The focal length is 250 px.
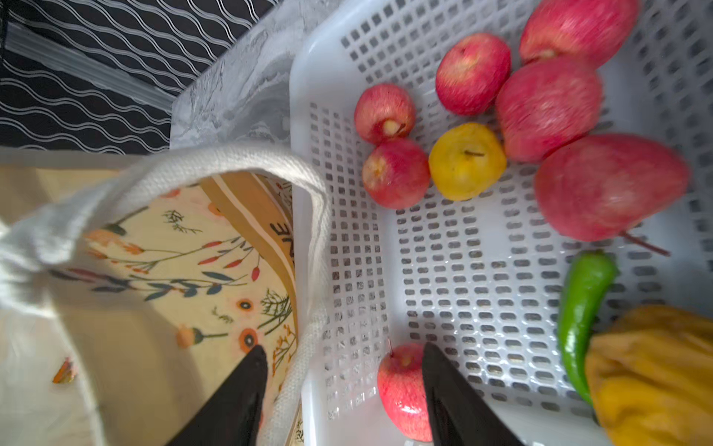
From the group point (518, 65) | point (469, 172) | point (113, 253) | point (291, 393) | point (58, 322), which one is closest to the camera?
point (58, 322)

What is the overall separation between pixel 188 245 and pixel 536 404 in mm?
267

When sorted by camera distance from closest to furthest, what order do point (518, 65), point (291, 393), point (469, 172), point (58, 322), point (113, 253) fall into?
point (58, 322) < point (113, 253) < point (291, 393) < point (469, 172) < point (518, 65)

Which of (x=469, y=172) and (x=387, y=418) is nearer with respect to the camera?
(x=469, y=172)

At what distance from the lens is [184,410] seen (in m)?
0.096

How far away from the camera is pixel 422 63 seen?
23.2 centimetres

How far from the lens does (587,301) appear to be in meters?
0.156

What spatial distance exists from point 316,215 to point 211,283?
73 millimetres

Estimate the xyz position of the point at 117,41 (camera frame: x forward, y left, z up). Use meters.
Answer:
(0.558, 0.509, 0.370)

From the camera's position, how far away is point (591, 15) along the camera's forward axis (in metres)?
0.149

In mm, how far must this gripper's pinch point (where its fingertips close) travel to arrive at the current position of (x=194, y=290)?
92

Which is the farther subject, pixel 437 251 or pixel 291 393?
pixel 437 251

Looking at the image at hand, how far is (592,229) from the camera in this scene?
0.463 ft

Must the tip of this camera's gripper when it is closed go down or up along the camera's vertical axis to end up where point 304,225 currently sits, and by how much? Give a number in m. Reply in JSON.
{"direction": "up", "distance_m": 0.044}

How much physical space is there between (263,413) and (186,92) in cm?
73.8

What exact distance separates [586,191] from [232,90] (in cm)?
56.4

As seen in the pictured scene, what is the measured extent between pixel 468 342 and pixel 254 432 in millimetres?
195

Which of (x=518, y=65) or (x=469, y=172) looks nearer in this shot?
(x=469, y=172)

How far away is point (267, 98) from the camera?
43.4 cm

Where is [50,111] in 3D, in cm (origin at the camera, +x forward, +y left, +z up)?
(55.2, 65.3, 22.0)

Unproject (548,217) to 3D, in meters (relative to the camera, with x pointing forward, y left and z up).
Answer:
(0.160, -0.131, 0.000)

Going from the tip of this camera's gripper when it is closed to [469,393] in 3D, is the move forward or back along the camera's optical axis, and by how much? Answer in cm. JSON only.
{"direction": "back", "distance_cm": 2.5}

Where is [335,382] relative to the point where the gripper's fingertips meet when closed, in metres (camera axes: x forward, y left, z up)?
(0.098, 0.005, -0.069)

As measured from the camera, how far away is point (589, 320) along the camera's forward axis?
6.16 inches

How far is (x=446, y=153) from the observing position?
0.186m

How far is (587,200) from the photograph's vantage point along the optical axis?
13.5 cm

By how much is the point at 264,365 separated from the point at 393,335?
0.594ft
